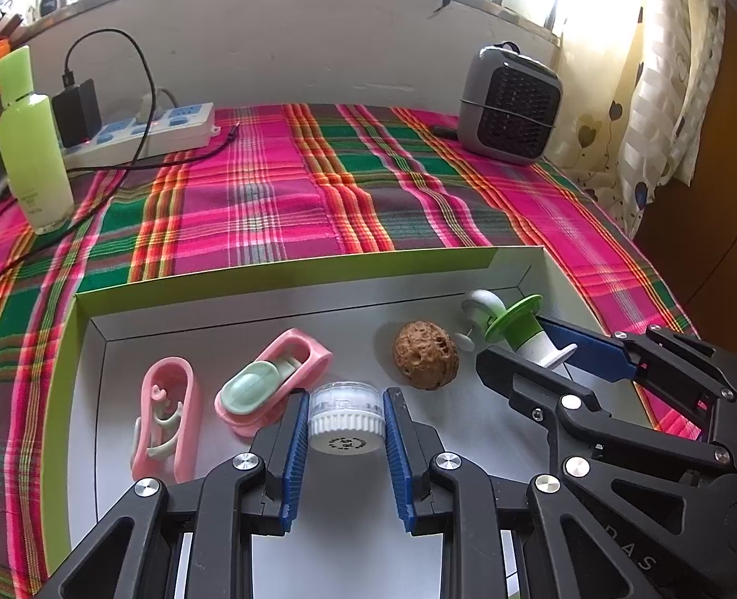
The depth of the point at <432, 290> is 17.0 cm.
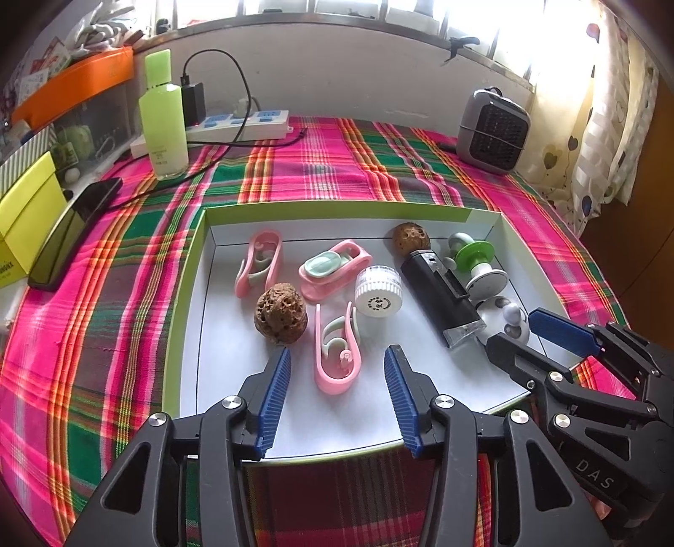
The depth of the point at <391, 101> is 44.8 cm.
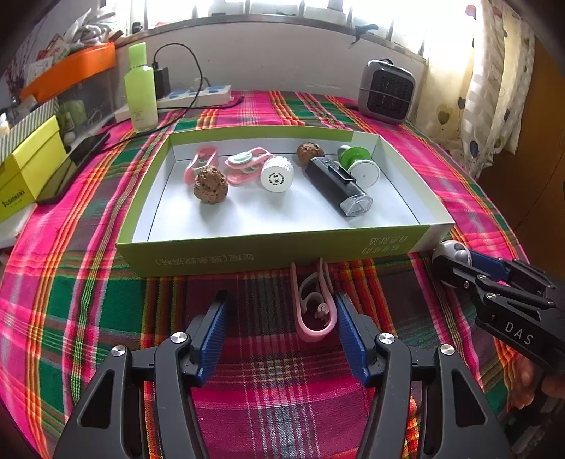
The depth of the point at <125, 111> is 30.4 cm.
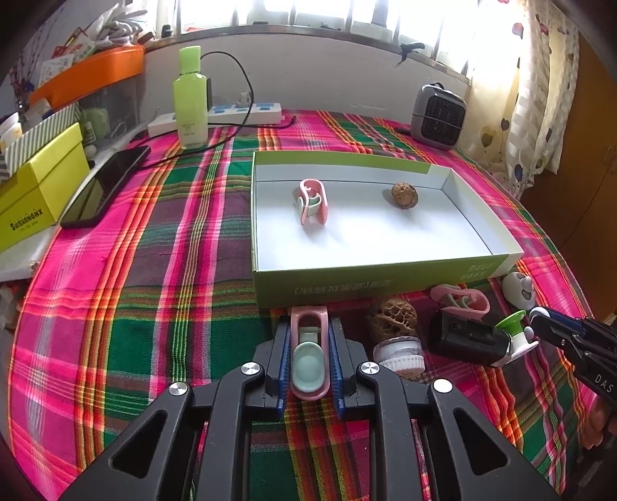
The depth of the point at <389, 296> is 15.3 cm.
